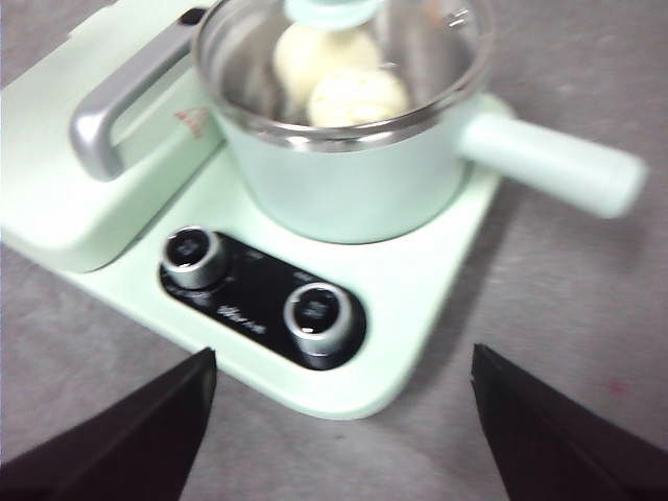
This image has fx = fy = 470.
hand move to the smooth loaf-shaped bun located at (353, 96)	Right 0.6 cm / up 5.6 cm / forward 17.0 cm.
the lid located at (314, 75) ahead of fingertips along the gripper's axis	19.9 cm.
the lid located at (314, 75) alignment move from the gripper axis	Left 1.7 cm / up 6.7 cm.
